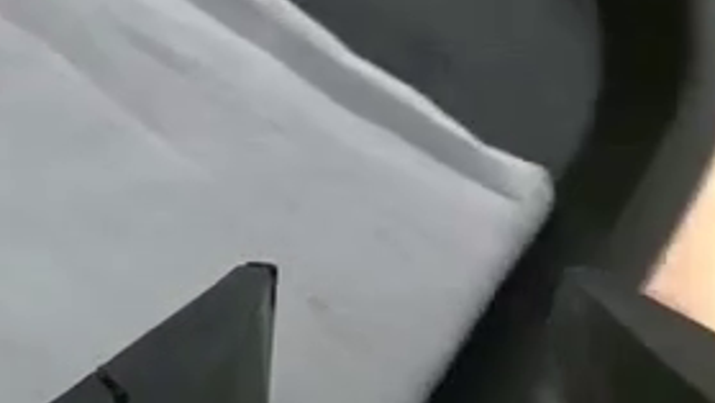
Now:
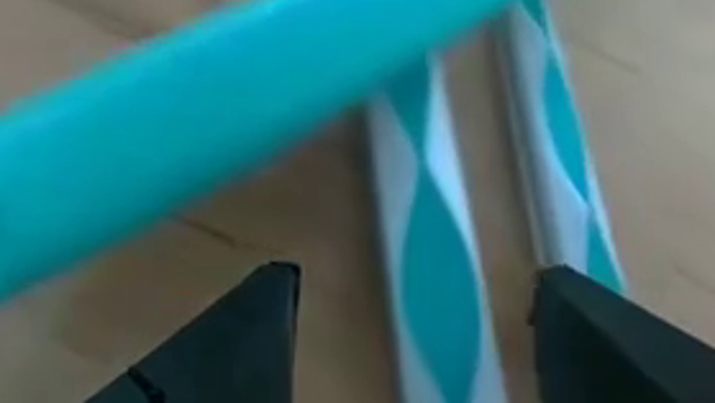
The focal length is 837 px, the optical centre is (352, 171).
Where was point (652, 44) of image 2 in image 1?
out of view
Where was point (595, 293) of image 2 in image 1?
on the gripper
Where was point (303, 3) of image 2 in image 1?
out of view
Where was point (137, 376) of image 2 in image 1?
on the gripper
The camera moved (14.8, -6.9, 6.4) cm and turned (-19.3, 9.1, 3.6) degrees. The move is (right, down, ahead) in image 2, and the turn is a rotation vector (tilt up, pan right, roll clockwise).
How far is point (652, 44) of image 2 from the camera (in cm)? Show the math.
Match in image 1: out of view, so can't triangulate
Depth ≈ 12.7 cm
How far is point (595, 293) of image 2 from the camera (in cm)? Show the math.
Match in image 1: it moves with the camera, so can't triangulate
Depth ≈ 9.5 cm
